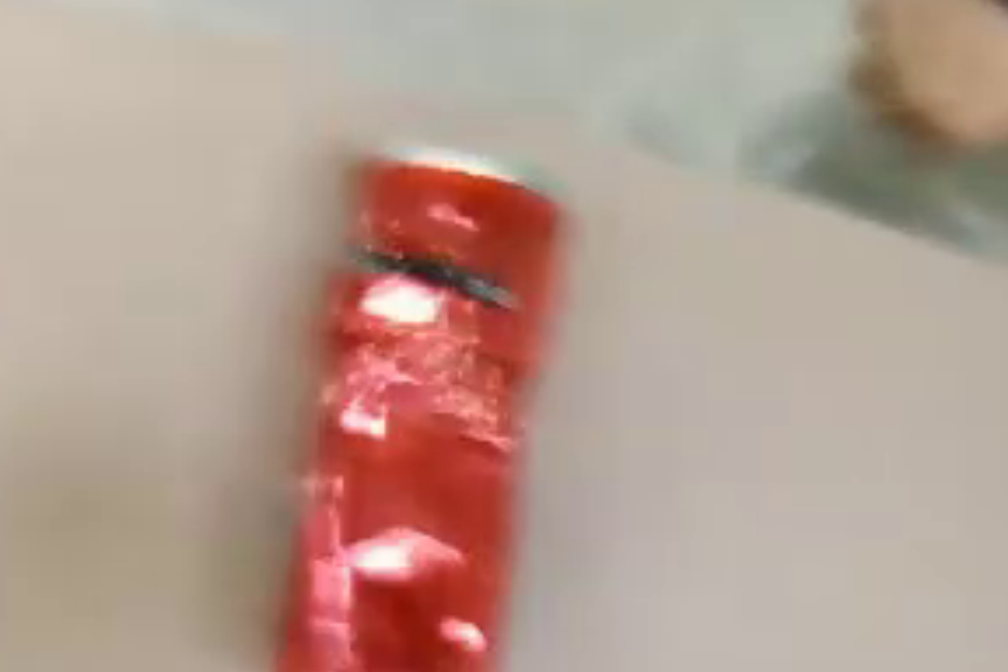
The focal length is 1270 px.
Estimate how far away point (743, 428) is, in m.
0.356
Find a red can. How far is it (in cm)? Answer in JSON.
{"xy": [439, 295], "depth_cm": 28.4}
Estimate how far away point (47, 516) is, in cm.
29.6
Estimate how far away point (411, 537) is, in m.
0.278
